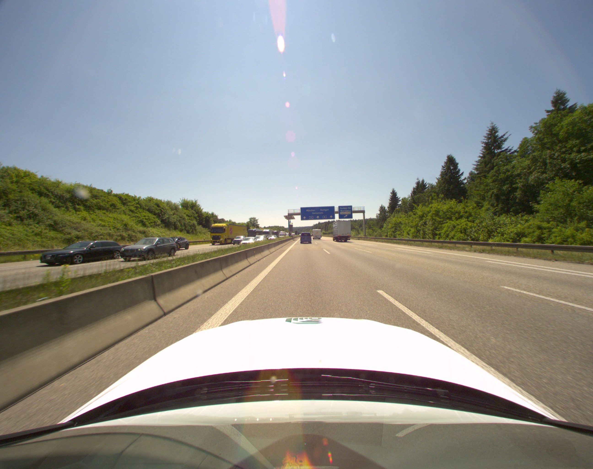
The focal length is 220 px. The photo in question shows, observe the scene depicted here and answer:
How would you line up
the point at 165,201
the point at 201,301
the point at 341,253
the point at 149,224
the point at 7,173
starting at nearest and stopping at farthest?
the point at 201,301 → the point at 341,253 → the point at 7,173 → the point at 149,224 → the point at 165,201

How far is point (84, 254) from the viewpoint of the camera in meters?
14.2

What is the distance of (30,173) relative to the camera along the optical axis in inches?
1045

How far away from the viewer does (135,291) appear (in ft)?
12.5

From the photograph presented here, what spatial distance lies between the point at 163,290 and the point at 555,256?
1732 cm

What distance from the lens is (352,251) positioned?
1806 cm

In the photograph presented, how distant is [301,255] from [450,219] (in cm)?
2168

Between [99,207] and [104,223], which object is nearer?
[104,223]

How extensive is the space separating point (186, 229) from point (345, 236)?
35543mm

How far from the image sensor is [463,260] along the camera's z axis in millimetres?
11253

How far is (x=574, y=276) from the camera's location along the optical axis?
6.97 metres

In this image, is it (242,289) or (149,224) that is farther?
(149,224)

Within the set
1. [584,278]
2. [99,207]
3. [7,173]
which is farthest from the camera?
[99,207]

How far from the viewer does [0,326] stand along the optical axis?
213cm

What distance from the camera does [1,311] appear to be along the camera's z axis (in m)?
2.19

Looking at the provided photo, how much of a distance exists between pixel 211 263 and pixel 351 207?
55.9 m

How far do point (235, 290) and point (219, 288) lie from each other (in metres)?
0.61

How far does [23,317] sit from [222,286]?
4.39 m

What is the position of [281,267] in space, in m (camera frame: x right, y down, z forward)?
(-0.88, 1.54, 10.21)

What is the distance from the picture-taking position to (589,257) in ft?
33.5

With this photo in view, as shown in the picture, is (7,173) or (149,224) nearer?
(7,173)

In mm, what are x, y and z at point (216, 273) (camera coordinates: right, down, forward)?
(-2723, 1291, 7225)

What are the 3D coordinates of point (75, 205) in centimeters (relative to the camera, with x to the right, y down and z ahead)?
(-3048, -375, 3009)
